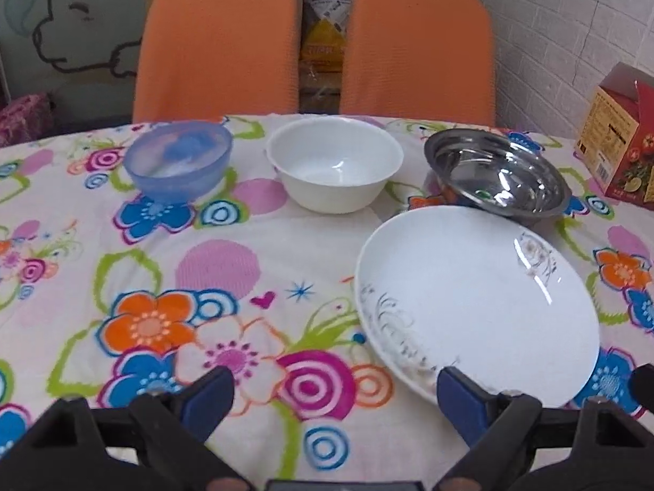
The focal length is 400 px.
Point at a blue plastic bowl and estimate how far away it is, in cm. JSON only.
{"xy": [179, 159], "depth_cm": 35.4}
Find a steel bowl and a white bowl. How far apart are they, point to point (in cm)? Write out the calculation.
Steel bowl: pixel (495, 177), depth ≈ 37.2 cm
White bowl: pixel (334, 170), depth ≈ 37.4 cm
Offset across the image ≈ 16.2 cm
Depth offset = 37.4 − 37.2 = 0.2 cm
Distance = √(offset across the image² + depth offset²) = √(16.2² + 0.2²) = 16.2 cm
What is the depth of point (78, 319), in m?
0.237
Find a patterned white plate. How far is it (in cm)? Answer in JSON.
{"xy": [477, 300], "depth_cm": 28.9}
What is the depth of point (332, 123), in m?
0.357
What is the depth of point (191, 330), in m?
0.247
